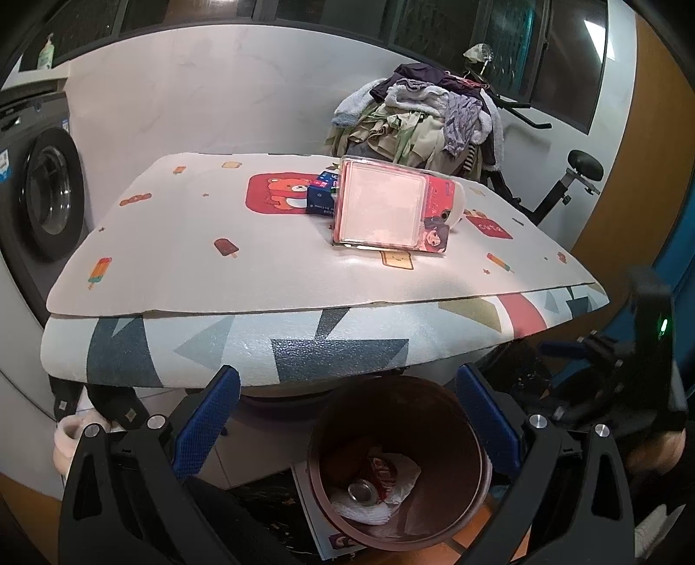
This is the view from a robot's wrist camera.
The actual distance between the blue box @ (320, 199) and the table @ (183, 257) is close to 0.198 m.
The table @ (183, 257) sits 0.255 m from the camera.
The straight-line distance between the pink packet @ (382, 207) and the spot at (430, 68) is 1.208 m.
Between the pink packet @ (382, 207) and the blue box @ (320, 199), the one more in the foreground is the pink packet.
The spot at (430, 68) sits 0.918 m from the camera.
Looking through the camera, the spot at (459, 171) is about 1.004 m away.
